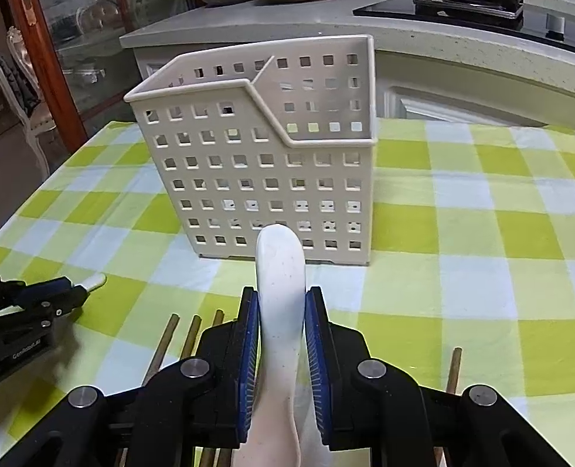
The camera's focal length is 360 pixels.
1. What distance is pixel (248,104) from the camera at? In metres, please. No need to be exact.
roughly 0.19 m
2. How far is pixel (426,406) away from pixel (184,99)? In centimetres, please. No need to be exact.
roughly 19 cm
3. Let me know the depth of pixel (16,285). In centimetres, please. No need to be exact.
roughly 24 cm
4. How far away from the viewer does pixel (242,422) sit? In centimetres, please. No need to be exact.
roughly 7 cm
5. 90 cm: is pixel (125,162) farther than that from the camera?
nope
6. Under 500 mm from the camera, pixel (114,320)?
yep
